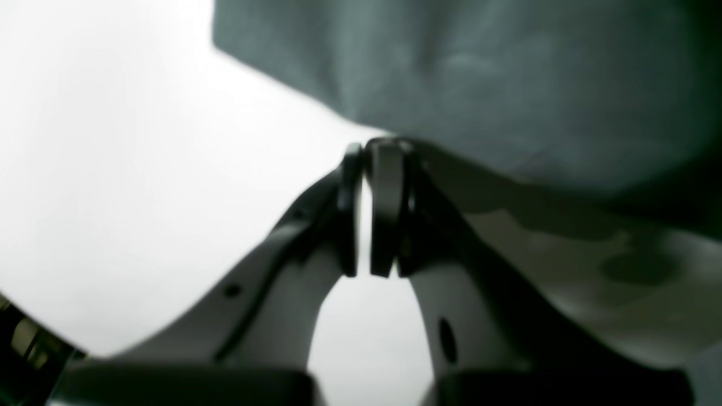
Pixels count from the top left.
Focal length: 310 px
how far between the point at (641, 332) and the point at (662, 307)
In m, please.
0.017m
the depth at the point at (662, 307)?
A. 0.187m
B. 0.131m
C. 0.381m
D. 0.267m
B. 0.131m
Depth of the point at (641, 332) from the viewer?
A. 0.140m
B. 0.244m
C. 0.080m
A. 0.140m
